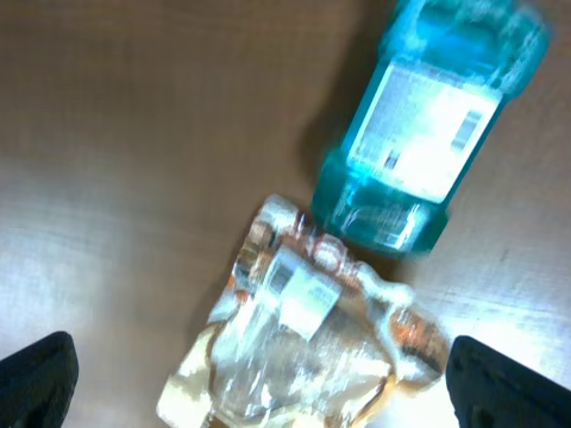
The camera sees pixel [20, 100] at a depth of 27.0 centimeters.
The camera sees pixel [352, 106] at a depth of 23.9 centimeters.
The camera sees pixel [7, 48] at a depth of 26.0 centimeters.
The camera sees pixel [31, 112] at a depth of 27.1 centimeters.
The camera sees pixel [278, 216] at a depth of 26.5 centimeters.
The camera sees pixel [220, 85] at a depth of 24.7 centimeters.
